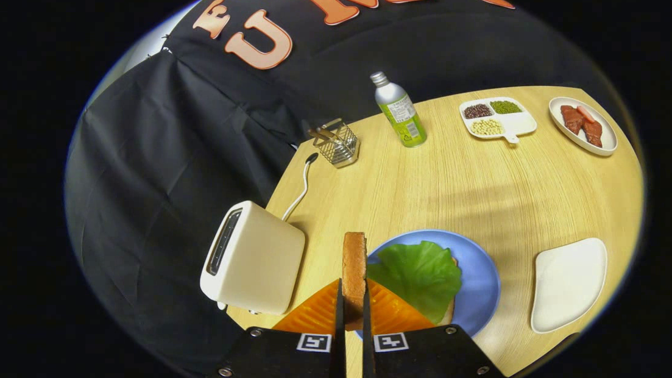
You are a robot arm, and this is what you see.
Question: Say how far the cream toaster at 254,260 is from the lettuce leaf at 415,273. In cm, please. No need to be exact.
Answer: About 26 cm, straight-line.

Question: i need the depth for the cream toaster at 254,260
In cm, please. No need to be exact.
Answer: 30 cm.

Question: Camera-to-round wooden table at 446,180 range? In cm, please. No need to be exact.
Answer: Around 32 cm.

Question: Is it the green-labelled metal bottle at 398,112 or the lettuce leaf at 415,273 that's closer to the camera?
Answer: The lettuce leaf is closest.

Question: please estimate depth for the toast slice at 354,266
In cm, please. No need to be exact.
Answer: 13 cm.

